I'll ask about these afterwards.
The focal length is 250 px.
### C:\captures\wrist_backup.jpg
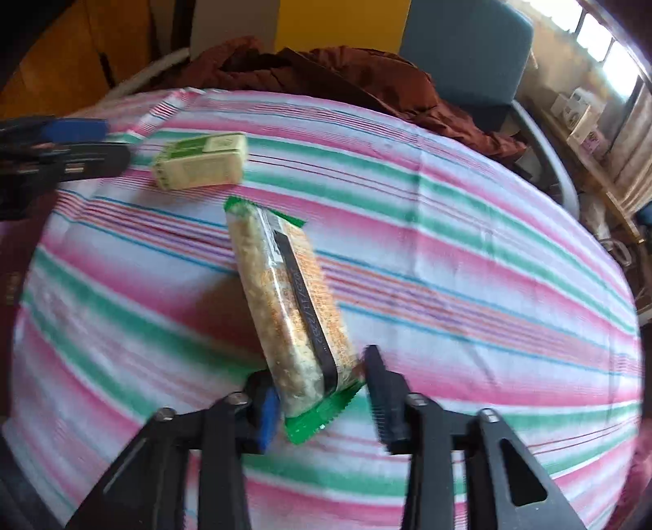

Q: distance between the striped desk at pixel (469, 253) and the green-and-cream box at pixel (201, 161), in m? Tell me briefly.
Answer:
I get 0.210 m.
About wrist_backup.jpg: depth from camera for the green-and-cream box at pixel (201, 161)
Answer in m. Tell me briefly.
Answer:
The depth is 0.147 m.
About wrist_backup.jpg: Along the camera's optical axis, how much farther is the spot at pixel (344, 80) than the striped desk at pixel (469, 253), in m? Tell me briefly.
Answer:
The gap is 0.095 m.
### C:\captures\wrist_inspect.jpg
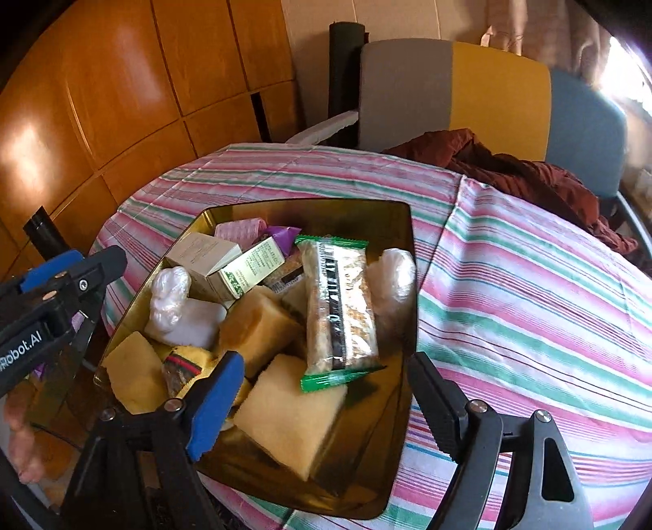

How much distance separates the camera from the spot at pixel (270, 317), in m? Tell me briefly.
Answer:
Somewhere near 0.167 m.
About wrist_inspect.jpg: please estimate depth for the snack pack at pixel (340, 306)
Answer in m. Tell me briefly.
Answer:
Roughly 0.168 m.
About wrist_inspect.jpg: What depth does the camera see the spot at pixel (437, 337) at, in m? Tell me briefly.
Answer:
I'd say 0.208 m.
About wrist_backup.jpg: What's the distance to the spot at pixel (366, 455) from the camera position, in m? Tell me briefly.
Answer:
I'd estimate 0.111 m.
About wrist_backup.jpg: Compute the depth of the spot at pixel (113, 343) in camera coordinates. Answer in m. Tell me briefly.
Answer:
It's 0.116 m away.
